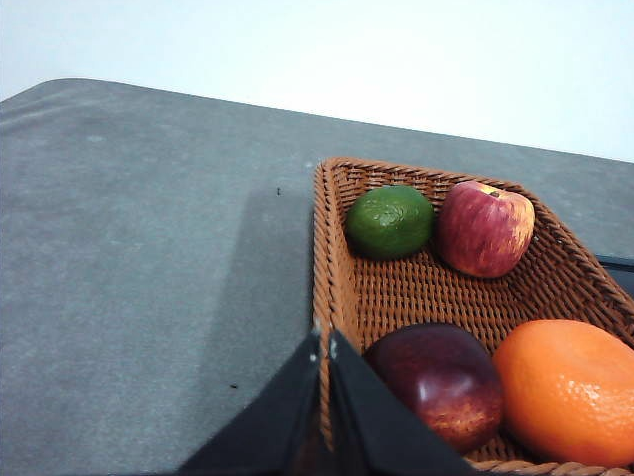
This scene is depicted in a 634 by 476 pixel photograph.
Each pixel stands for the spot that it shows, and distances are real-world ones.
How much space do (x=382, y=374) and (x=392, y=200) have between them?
16.7 cm

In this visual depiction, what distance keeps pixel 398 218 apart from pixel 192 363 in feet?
0.571

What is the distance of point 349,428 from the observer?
83 millimetres

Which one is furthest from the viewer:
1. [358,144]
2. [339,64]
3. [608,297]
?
[339,64]

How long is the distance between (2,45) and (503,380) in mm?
787

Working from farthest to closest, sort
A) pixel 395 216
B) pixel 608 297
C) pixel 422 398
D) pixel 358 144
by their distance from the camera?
pixel 358 144
pixel 395 216
pixel 608 297
pixel 422 398

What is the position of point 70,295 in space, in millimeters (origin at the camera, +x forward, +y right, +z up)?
(301, -160, -37)

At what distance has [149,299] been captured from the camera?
0.308 meters

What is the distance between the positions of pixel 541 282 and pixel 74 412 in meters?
0.311

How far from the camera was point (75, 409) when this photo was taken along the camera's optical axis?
23.3cm

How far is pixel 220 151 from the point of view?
21.24 inches

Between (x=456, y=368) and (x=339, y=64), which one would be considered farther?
(x=339, y=64)

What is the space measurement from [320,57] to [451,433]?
59.7 cm

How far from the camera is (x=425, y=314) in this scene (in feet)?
1.040

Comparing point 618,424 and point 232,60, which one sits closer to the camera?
point 618,424

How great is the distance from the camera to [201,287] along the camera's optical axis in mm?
326

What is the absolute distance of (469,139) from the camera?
0.737m

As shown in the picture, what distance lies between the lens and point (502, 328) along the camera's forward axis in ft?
1.041

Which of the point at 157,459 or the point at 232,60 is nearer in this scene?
the point at 157,459

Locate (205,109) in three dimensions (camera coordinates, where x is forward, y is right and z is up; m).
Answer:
(0.662, -0.161, 0.186)

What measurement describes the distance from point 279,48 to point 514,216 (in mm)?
469

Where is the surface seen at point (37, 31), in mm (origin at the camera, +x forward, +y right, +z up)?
(656, -397, 294)

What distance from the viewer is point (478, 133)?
28.89 inches
